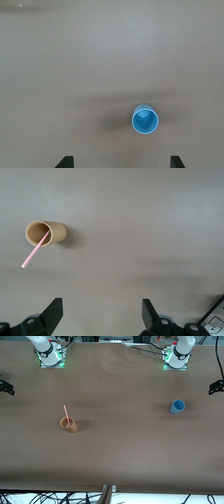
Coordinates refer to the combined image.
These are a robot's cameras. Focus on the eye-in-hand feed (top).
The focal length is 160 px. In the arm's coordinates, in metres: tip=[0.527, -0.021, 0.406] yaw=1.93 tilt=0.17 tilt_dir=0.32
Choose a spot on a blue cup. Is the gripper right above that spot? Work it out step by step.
Blue cup: at (145, 119)
Going straight down, the gripper lands at: (130, 84)
Offset right in the picture ≈ 0.048 m
Offset up in the picture ≈ -0.120 m
Picture right, in the arm's axes = (cos(yaw), sin(yaw)) = (cos(1.93), sin(1.93)) = (-0.352, 0.936)
Picture up, in the arm's axes = (-sin(yaw), cos(yaw)) = (-0.936, -0.352)
Move = offset right × picture right + offset up × picture up = 0.048 × (-0.352, 0.936) + (-0.120) × (-0.936, -0.352) = (0.095, 0.087) m
New position = tip + move = (0.527, -0.021) + (0.095, 0.087) = (0.622, 0.066) m
Distance to move = √(0.095² + 0.087²) = 0.129 m
Lined up (within 0.02 m)? 0.129 ≥ 0.02, so no
